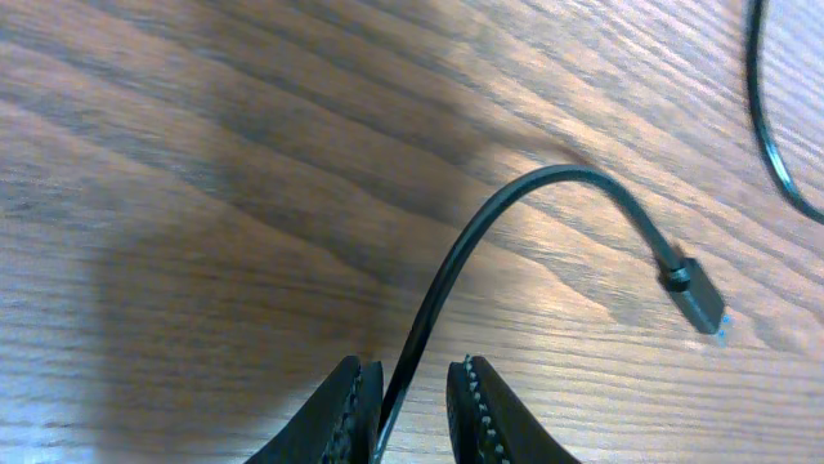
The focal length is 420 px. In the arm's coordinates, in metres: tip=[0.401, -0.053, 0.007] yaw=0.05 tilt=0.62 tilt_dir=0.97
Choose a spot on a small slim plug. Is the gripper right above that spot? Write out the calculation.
Small slim plug: pixel (693, 291)
Spot straight below the gripper: (390, 364)
Error right in the picture ≈ 0.113 m
Error up in the picture ≈ 0.015 m
Picture right, in the arm's axes = (cos(yaw), sin(yaw)) = (cos(0.05), sin(0.05)) = (0.999, 0.050)
Picture up, in the arm's axes = (-sin(yaw), cos(yaw)) = (-0.050, 0.999)
Move = error right × picture right + error up × picture up = 0.113 × (0.999, 0.050) + 0.015 × (-0.050, 0.999) = (0.112, 0.021) m
Goal = tip + move = (0.401, -0.053) + (0.112, 0.021) = (0.513, -0.032) m
Length of the move = √(0.112² + 0.021²) = 0.114 m
Lined up (within 0.02 m)? 0.114 ≥ 0.02, so no
